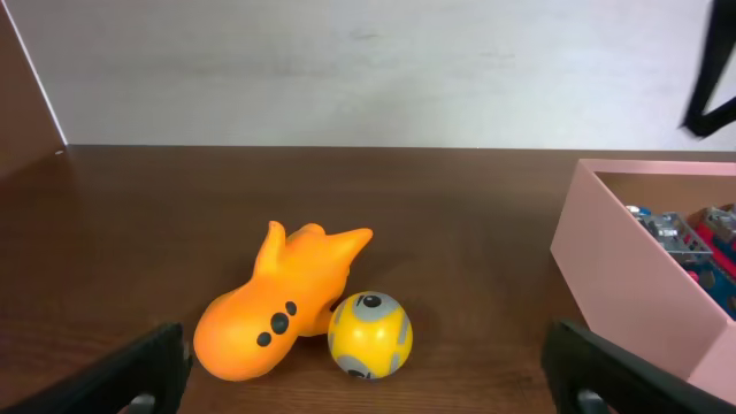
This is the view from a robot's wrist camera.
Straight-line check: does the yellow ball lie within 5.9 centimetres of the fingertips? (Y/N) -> N
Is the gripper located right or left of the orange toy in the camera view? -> right
